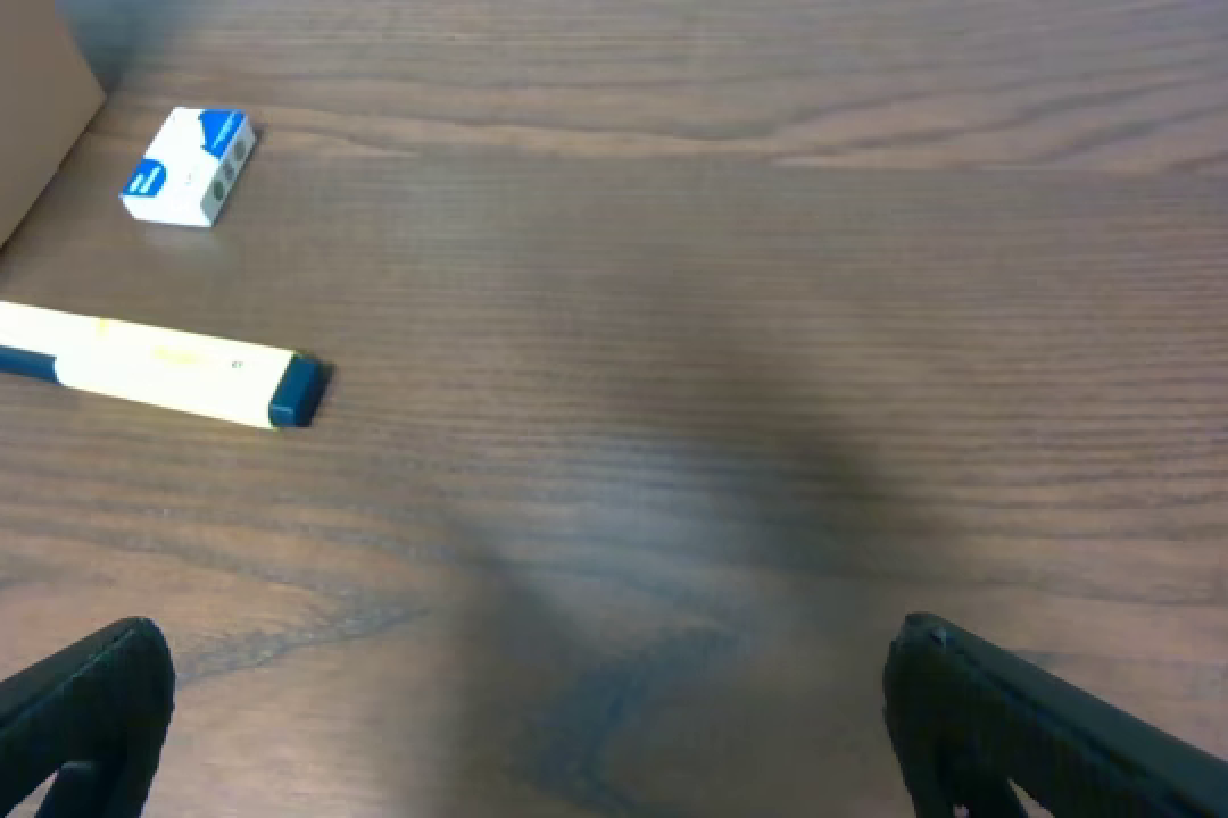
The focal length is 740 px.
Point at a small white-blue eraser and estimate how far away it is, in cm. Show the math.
Pixel: (192, 169)
Endpoints: (151, 145), (231, 187)
Span in pixels = √((231 − 151)² + (187 − 145)²) = 90 px
True span ≈ 3.5 cm
Depth = focal length × true span ÷ span in pixels = 740 × 3.5 ÷ 90 = 28.8 cm
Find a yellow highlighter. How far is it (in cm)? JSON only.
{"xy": [142, 362], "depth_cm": 22.8}
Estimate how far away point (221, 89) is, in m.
0.324
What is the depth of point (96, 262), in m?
0.270
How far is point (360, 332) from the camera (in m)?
0.247
